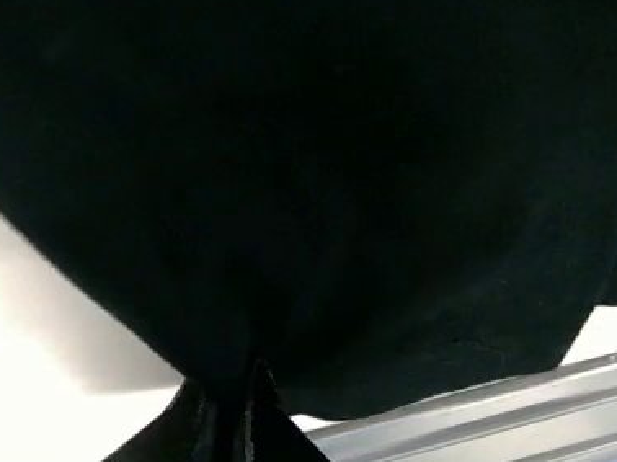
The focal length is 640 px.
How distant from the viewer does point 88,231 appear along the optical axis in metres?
0.12

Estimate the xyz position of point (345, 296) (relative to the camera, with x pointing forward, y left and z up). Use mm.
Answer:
(139, -8, -14)

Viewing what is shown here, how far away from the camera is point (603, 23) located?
0.12 metres

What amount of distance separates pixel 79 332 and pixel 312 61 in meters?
0.07

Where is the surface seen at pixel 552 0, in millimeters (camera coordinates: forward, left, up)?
(113, -40, 38)

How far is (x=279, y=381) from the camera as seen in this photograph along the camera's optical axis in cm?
14.8

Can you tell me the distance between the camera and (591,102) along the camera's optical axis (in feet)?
0.42

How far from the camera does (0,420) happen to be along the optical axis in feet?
0.45

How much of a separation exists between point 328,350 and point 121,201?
6.0 centimetres

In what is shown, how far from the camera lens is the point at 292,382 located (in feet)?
0.49

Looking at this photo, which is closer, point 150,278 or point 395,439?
point 150,278

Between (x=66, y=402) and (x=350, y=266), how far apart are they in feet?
0.23

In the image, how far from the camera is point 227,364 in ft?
0.45

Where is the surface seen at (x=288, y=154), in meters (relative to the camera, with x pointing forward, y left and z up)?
(0.118, 0.004, 0.014)

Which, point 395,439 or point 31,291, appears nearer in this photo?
point 31,291

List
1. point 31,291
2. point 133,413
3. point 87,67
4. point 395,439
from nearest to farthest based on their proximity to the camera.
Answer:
point 87,67
point 31,291
point 133,413
point 395,439

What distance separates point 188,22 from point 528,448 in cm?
18.2

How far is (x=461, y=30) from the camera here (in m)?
0.11

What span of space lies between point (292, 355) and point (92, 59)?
77 mm

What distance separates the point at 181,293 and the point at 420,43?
6.4 cm

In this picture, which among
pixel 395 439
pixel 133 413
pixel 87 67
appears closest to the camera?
pixel 87 67

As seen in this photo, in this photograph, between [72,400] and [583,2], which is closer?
[583,2]

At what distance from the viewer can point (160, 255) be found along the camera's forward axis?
0.12m
